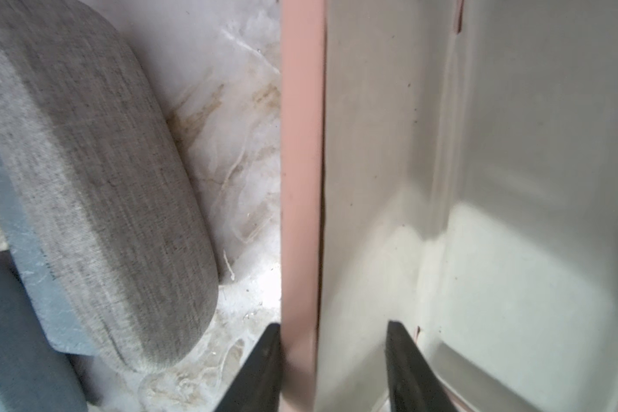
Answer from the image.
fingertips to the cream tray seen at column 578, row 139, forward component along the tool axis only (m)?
around 0.036 m

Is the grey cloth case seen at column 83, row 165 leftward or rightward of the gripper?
left

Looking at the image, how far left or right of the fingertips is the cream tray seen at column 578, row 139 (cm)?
8.6 cm to the right

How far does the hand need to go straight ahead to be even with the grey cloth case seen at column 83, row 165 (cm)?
around 3.4 cm

